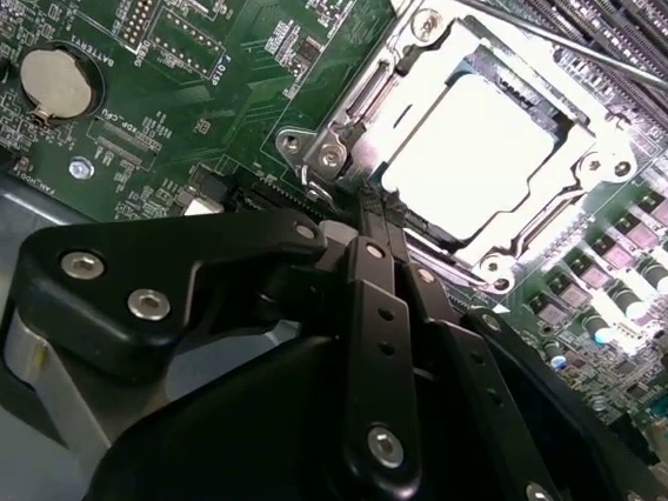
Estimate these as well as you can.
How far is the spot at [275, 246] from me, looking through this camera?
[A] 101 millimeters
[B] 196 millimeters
A
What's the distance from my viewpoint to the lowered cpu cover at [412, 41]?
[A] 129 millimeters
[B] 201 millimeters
A
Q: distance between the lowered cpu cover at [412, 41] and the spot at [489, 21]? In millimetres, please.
22 millimeters
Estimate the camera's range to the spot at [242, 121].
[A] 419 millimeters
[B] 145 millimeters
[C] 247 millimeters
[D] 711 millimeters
B
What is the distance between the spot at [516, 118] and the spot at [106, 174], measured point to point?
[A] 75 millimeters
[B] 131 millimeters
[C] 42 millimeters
B
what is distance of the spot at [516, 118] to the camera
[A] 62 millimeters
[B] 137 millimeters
B
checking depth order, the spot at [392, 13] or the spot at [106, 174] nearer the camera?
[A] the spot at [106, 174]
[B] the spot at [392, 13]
B
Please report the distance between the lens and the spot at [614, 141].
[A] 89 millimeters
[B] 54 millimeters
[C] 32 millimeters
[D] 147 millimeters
D
